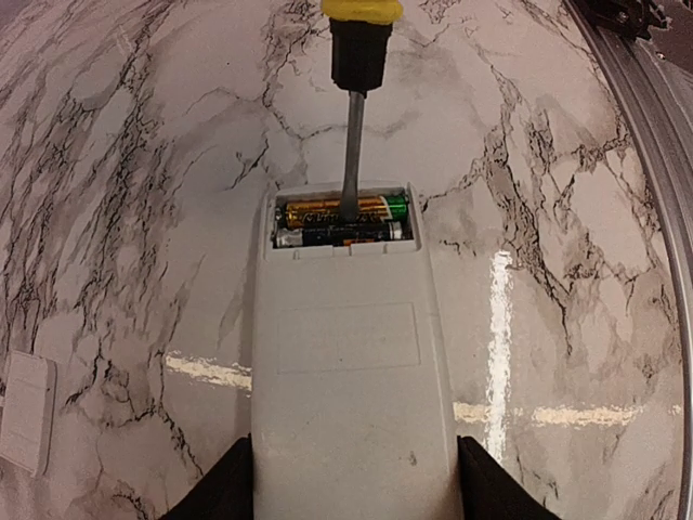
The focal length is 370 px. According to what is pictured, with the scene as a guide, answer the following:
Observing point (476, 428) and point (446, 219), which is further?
point (446, 219)

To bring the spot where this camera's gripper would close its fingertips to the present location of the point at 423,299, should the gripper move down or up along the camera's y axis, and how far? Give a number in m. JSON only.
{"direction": "up", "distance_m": 0.044}

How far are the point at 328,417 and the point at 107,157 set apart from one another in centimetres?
16.5

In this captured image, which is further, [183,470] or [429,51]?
[429,51]

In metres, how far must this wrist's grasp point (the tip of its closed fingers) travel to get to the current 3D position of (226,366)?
0.052

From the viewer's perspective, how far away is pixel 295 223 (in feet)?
0.392

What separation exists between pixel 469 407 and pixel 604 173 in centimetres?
13.2

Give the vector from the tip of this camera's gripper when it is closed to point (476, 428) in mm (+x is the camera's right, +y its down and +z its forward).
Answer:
(39, -1, 13)

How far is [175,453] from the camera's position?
0.102 meters

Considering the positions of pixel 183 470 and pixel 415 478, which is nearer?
pixel 415 478

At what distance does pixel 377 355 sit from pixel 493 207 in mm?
82

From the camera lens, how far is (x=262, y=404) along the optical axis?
0.088 m

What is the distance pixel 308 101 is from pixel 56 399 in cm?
17.2

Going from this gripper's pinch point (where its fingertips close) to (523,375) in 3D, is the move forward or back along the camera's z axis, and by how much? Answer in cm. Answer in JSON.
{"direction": "forward", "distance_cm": 2.0}

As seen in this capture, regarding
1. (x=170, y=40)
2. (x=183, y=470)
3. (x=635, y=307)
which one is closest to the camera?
(x=183, y=470)

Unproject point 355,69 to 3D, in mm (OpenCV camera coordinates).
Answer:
(1, -47, 78)

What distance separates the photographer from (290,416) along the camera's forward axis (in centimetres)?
8.6

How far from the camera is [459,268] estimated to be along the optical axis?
12.8 centimetres

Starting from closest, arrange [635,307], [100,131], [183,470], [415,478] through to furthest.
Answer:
[415,478]
[183,470]
[635,307]
[100,131]

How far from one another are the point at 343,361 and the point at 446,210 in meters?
0.075

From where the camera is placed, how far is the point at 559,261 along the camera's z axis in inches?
5.08

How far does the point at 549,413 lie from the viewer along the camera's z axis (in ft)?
0.350

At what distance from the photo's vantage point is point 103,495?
93 millimetres

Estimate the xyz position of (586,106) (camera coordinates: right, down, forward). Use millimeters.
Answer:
(134, -92, 167)

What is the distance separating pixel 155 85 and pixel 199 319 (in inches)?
5.80

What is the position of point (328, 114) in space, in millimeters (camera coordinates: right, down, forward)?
(-11, -70, 158)

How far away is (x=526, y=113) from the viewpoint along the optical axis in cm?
16.1
